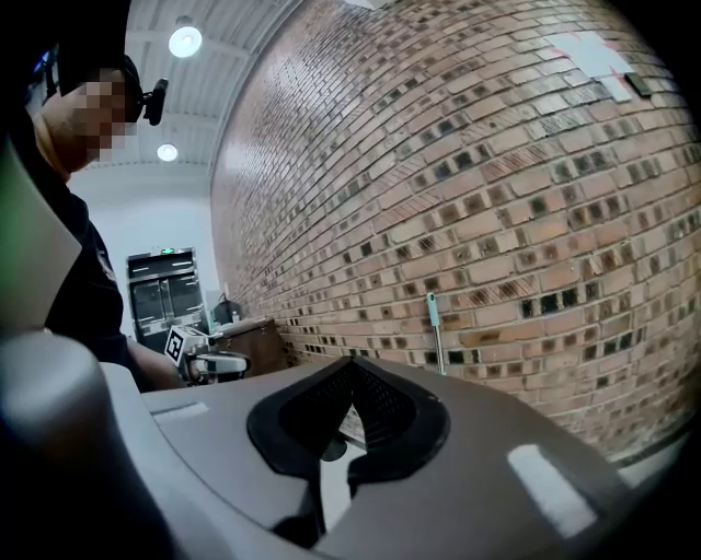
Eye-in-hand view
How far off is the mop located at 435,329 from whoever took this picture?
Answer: 453 mm
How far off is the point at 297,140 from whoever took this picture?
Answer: 774 mm
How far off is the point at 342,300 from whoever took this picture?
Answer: 724 mm
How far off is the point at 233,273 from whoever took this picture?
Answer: 2145 mm
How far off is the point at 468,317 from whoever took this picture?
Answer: 408 mm
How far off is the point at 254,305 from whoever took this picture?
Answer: 1621 mm
